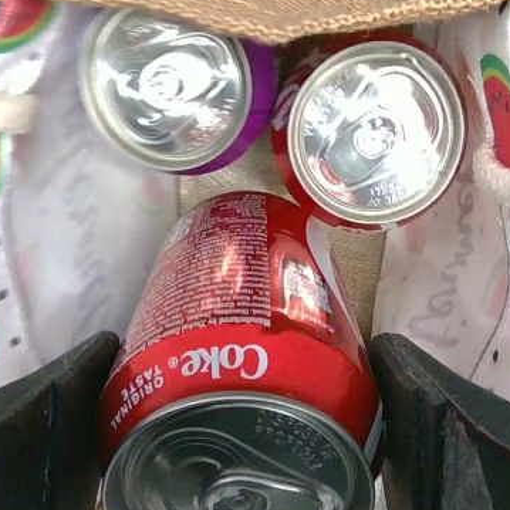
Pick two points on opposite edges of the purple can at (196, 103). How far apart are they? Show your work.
Physical size ≈ 5.9 cm
Edges: (80, 71), (265, 123)
Size in the image = √((265 - 80)² + (123 - 71)²) = 192 px
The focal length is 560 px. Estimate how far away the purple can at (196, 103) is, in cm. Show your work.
Distance = focal length · physical size / size in the image = 560 · 5.9 / 192 = 17.2 cm
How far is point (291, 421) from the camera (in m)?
0.103
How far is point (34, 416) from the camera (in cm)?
9.0
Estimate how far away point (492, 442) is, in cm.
7.4
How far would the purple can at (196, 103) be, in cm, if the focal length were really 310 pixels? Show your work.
Distance = focal length · physical size / size in the image = 310 · 5.9 / 192 = 9.5 cm
